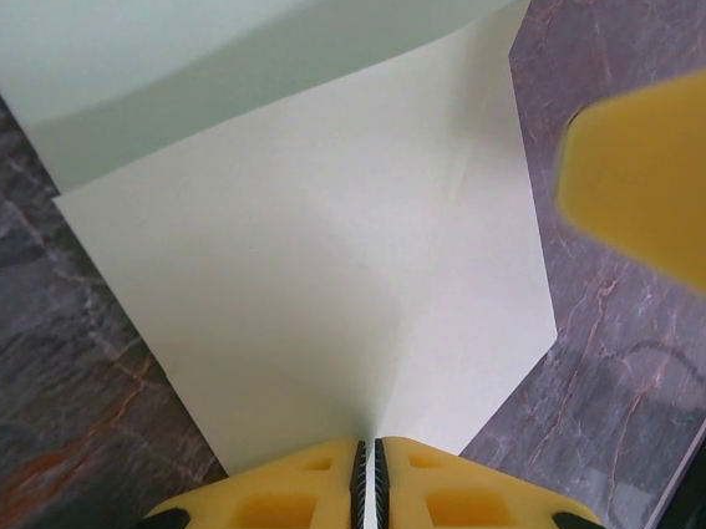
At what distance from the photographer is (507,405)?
0.430 feet

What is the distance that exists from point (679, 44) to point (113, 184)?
0.202 metres

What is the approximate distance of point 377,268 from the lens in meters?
0.094

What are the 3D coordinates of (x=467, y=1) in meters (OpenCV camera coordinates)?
(0.024, -0.054, 0.101)

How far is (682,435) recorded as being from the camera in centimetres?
25.3

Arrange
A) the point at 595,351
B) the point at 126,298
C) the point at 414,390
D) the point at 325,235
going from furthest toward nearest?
1. the point at 595,351
2. the point at 414,390
3. the point at 325,235
4. the point at 126,298

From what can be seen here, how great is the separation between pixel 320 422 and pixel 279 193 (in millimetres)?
42

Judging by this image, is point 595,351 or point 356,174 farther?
point 595,351

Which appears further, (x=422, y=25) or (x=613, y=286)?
(x=613, y=286)

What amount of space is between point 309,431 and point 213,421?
0.020 metres

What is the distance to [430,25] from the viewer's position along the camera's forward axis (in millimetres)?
95

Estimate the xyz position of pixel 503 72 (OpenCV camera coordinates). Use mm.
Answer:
(34, -44, 112)

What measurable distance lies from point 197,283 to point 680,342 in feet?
0.789

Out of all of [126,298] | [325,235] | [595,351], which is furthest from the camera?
[595,351]

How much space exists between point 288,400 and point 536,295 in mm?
81

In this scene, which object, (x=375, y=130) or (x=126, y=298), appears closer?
(x=126, y=298)

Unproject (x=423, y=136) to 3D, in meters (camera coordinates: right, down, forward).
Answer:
(0.014, -0.026, 0.098)

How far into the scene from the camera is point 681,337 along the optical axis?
227 mm

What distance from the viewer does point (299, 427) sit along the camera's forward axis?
0.086m

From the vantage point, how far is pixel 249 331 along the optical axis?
0.077m

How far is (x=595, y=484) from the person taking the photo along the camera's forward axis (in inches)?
7.13

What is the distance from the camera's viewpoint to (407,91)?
0.093 m

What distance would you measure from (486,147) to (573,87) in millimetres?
42
